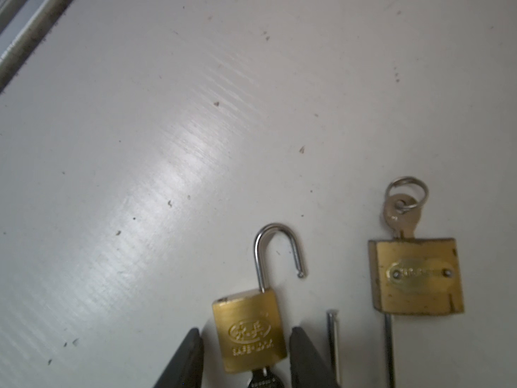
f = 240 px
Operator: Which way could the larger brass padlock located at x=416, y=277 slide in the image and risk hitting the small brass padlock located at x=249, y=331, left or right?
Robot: Left
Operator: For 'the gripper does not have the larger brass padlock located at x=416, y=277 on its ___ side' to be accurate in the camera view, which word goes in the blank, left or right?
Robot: Left
